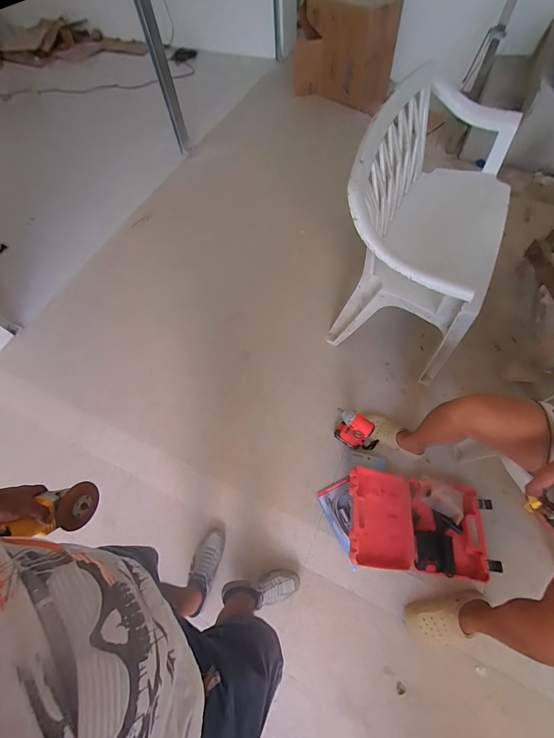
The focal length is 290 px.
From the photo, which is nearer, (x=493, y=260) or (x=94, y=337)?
(x=493, y=260)

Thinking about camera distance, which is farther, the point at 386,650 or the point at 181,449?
the point at 181,449

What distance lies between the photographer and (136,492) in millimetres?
1256

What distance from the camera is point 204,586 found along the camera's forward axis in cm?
102.3

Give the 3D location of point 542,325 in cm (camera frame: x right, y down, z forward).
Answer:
(118.9, -19.4, 131.9)

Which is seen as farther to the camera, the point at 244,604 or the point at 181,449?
the point at 181,449

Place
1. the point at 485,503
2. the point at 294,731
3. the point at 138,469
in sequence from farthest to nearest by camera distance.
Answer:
the point at 138,469
the point at 485,503
the point at 294,731

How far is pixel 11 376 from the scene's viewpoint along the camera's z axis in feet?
5.133

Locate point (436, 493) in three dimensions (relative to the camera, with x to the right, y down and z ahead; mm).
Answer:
(588, 460, 1085)

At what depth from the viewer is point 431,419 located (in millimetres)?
980

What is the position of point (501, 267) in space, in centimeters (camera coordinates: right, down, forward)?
(132.6, -60.4, 174.2)

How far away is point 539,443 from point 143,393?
5.205ft

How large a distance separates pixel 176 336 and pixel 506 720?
201.3 centimetres

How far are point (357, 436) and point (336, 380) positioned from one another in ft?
1.029

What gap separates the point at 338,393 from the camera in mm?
1362

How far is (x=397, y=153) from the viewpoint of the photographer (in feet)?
3.830

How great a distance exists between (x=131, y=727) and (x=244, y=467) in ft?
3.509

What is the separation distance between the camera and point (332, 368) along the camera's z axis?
4.702ft

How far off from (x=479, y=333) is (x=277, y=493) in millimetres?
1348

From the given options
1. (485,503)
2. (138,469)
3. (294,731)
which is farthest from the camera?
(138,469)

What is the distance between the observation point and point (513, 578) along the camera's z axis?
97.7 centimetres

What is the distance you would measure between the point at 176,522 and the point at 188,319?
1.119 m

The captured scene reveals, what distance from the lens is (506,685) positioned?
90.5 cm
